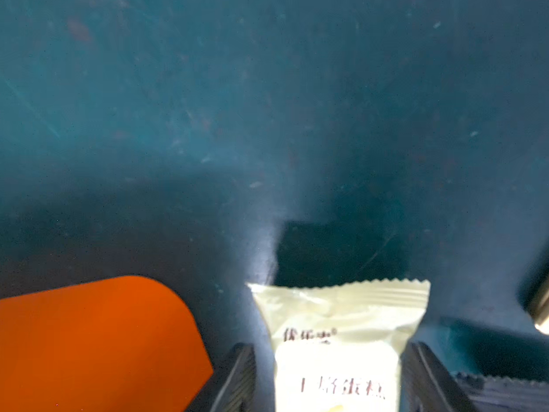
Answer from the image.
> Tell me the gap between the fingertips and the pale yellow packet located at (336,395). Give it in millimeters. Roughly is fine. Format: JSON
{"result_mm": 9}
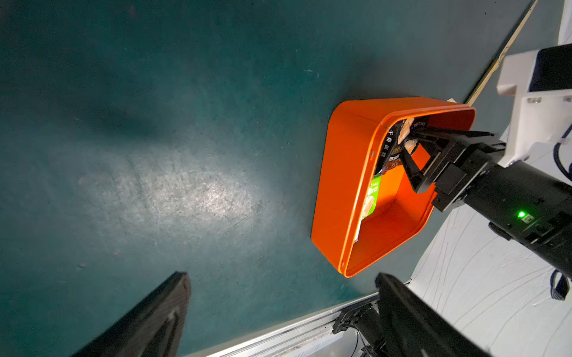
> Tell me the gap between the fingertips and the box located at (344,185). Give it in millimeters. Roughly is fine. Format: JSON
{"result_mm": 118}
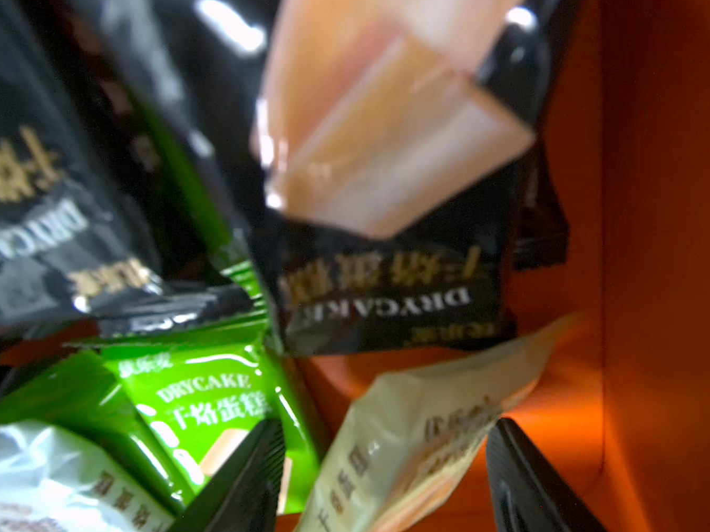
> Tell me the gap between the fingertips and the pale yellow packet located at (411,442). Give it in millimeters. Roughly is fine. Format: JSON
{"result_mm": 32}
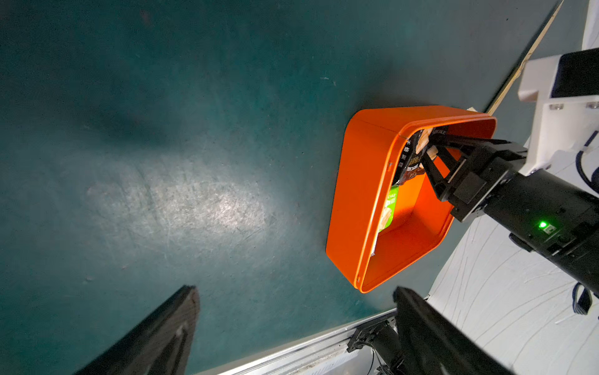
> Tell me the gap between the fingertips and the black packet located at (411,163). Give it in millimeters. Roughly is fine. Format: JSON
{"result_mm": 198}
